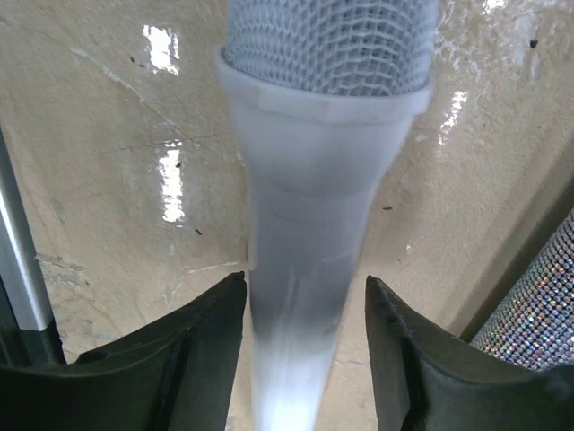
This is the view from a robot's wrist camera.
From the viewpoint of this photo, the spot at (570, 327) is 12.7 centimeters away.
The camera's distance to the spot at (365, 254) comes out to 15.3 centimeters.
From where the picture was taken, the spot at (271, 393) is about 16.8 centimeters away.
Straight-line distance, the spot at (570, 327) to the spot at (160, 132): 15.7 centimeters.
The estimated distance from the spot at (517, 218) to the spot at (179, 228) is 12.9 centimeters.
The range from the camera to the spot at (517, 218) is 14.1 centimeters.
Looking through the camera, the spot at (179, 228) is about 15.0 centimeters away.
